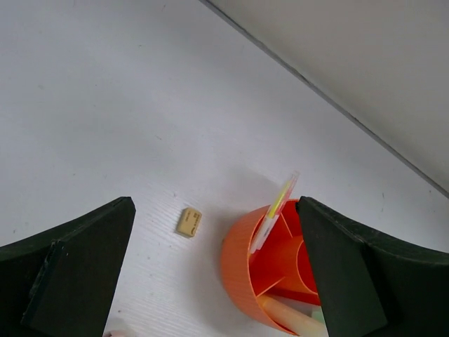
Input: If the hand keeps moving straight where it points, how far until the fingertips are level with the round orange plastic desk organiser at x=279, y=269? Report lengths in inches. No need to be exact. Leave out the unit.
Output: 1
Input: Straight-line distance, gripper fingertips to the tiny tan block at x=189, y=221? Report lengths in inches. No need to be exact. Leave out the unit.
Output: 8
Input: Right or left: which way to slide the gripper toward the round orange plastic desk organiser at x=279, y=269?
Output: right
